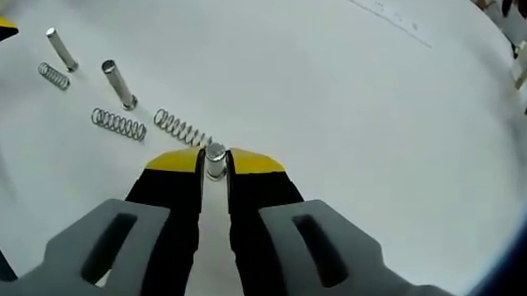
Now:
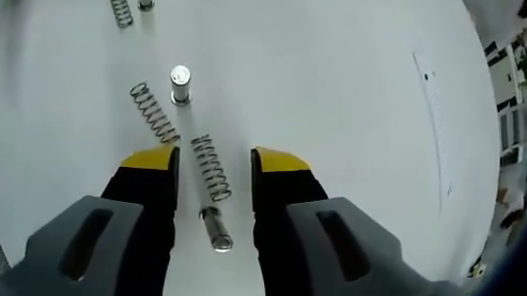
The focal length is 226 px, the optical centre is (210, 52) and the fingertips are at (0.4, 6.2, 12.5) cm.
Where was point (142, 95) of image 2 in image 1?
[104, 117]
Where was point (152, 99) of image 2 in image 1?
[112, 115]
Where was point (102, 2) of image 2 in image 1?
[42, 84]
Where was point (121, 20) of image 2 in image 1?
[61, 86]
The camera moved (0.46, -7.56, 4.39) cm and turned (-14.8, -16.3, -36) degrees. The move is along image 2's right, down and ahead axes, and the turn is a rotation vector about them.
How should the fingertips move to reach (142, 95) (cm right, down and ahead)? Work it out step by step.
In image 1: (104, 117)
Lens distortion: large, but it has little effect on this depth
Corrected for the turn = (104, 117) rotated by (14.8, 16.3, 36) degrees = (173, 9)
Parallax in y = 9 - 95 = -86 px
Pixels from centre = 9 - 52 = -43 px
Depth = (focal length * move down - pixels from centre * move ahead) / parallax = (226 * (-7.56) - (-43) * 4.39) / (-86) = (-1708.56 - (-188.77)) / (-86) = -1519.79 / (-86) = 17.7 cm
Right of the camera: about -5.6 cm
Down from the camera: about 3.6 cm
Offset = (right, down, depth) - fingertips = (-5.6, 3.6, 17.7) - (0.4, 6.2, 12.5) = (-6.0, -2.6, 5.2) cm
If I closed now, would that point be between the fingertips? no
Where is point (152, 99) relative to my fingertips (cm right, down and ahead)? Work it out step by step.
In image 1: (112, 115)
Lens distortion: large, but it has little effect on this depth
Corrected for the turn = (112, 115) rotated by (14.8, 16.3, 36) degrees = (180, 12)
Parallax in y = 12 - 99 = -87 px
Pixels from centre = 12 - 52 = -40 px
Depth = (focal length * move down - pixels from centre * move ahead) / parallax = (226 * (-7.56) - (-40) * 4.39) / (-87) = (-1708.56 - (-175.6)) / (-87) = -1532.96 / (-87) = 17.6 cm
Right of the camera: about -4.7 cm
Down from the camera: about 3.9 cm
Offset = (right, down, depth) - fingertips = (-4.7, 3.9, 17.6) - (0.4, 6.2, 12.5) = (-5.1, -2.3, 5.1) cm
If I closed now, would that point be between the fingertips? no
